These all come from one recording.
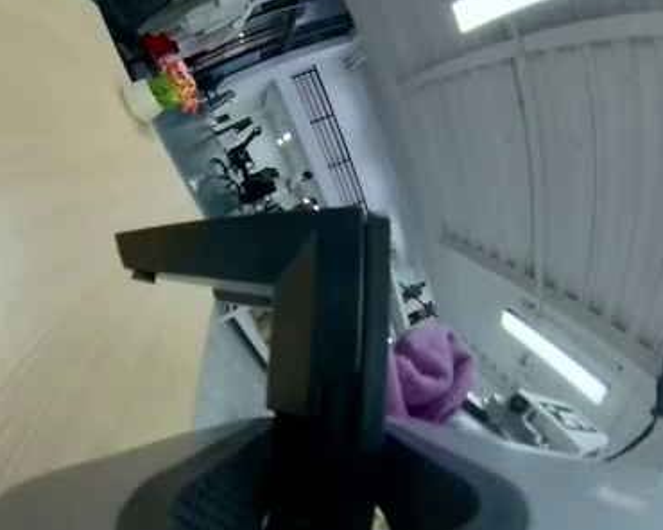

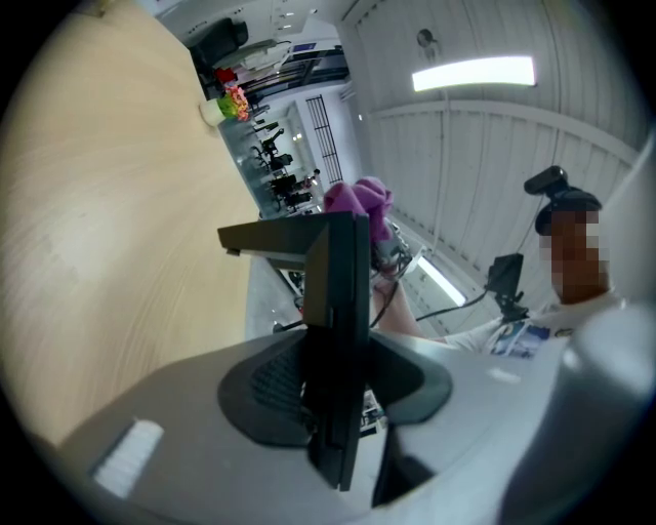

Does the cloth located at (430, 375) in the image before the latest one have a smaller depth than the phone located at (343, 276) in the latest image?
nope
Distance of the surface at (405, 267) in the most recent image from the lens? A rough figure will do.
0.3 m
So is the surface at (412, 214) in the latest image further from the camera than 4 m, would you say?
nope
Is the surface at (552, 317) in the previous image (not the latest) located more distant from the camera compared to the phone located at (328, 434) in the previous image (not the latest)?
yep
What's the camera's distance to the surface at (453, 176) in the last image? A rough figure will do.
1.4 m
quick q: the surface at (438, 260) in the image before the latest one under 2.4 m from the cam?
nope
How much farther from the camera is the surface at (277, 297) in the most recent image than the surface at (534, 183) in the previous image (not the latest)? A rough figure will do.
0.8 m
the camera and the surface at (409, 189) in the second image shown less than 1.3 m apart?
nope
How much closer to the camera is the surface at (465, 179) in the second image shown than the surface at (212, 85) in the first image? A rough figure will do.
3.6 m
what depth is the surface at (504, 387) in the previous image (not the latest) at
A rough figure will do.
3.0 m
